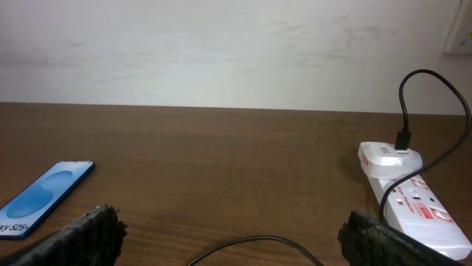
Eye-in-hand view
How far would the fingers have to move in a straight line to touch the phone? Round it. 38 cm
